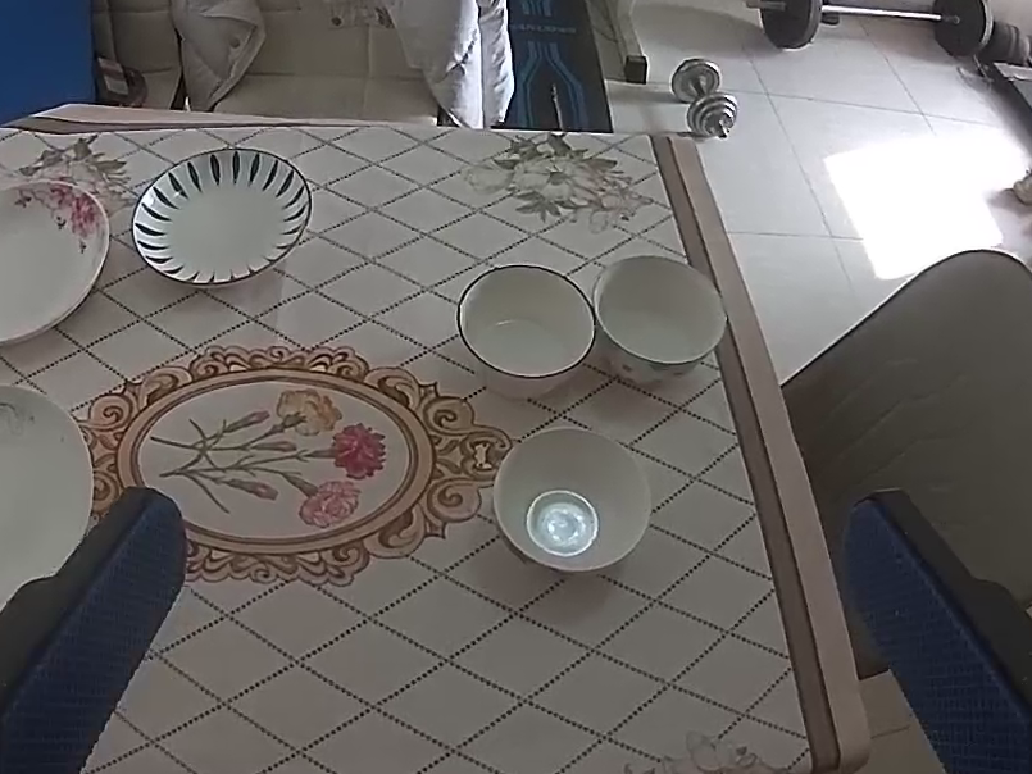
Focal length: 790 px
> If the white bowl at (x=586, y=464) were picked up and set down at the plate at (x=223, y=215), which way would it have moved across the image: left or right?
left
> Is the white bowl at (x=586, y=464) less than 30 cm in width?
yes
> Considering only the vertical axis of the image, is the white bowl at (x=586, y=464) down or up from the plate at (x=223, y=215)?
down
